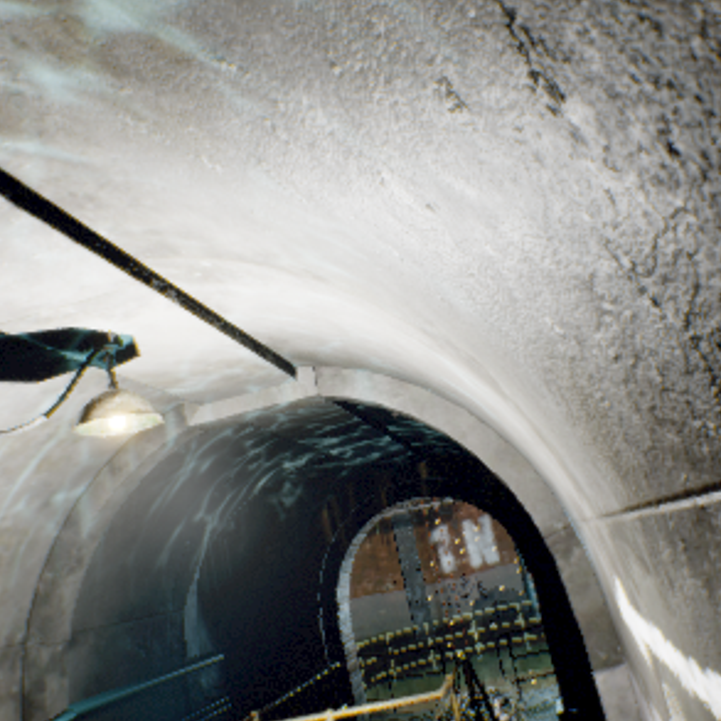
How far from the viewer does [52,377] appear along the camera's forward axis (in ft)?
16.3

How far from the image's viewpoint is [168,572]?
8462mm

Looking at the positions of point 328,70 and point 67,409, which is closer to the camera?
point 328,70

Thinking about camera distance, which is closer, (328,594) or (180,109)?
(180,109)

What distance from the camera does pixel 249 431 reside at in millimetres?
7959

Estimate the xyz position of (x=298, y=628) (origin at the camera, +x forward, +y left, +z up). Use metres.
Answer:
(12.62, 0.97, -4.34)

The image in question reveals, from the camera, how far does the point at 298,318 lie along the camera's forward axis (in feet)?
15.3

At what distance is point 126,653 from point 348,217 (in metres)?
6.71

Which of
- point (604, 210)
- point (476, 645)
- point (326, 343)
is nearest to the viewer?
point (604, 210)

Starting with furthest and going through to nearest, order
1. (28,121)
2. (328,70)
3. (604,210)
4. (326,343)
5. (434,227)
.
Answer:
(326,343), (28,121), (434,227), (328,70), (604,210)

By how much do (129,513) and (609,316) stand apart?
22.1 ft

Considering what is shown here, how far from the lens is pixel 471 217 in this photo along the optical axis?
1459mm

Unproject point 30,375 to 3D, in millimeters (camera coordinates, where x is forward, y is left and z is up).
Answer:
(4807, 1966, -96)

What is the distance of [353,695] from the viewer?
490 inches

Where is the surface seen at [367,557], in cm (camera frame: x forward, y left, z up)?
(2653, -30, -671)

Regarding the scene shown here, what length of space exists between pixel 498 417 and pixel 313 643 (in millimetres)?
9358

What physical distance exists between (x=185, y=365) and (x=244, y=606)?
7.67 meters

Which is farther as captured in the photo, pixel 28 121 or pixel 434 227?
pixel 28 121

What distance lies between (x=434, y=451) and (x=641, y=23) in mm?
11834

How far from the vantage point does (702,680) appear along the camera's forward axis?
1.81 metres

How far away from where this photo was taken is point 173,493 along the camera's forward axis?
783 centimetres

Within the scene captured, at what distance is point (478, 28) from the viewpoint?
90 centimetres

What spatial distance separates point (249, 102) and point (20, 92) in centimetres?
90
